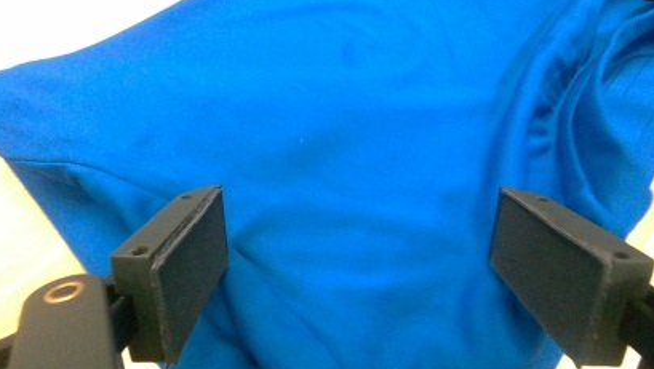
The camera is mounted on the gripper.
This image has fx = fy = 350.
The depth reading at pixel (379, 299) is 9.1cm.
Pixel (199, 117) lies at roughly 13.0cm from the camera.
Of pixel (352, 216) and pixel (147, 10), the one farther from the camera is pixel (147, 10).
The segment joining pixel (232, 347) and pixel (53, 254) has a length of 7.3cm.
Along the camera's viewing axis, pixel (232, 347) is 8.5cm out.
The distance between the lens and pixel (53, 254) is 11.2cm.
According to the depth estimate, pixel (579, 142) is 12.7cm from the camera.
